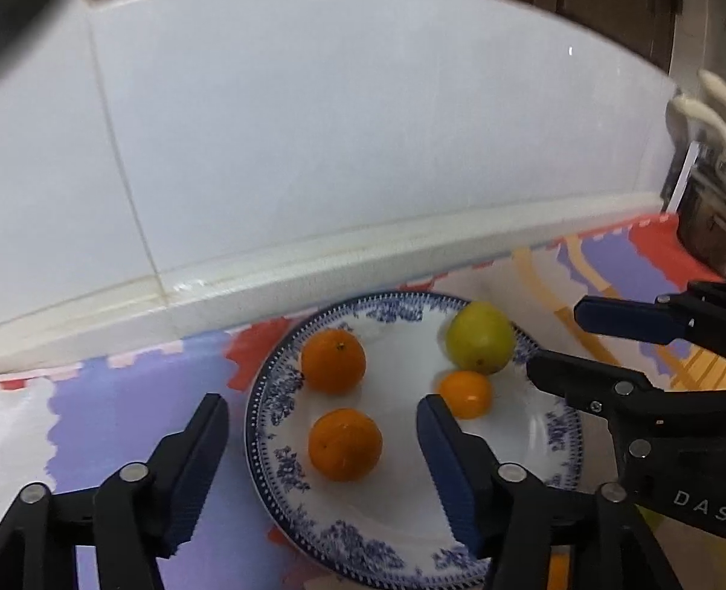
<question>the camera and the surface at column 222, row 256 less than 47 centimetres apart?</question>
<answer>Yes</answer>
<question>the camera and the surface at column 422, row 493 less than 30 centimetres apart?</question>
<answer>Yes</answer>
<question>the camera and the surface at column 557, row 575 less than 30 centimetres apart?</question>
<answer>Yes</answer>
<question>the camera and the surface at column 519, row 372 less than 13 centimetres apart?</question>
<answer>No</answer>
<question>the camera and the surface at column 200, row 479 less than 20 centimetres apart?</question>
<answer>Yes</answer>
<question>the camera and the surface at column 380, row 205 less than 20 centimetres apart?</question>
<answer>No</answer>
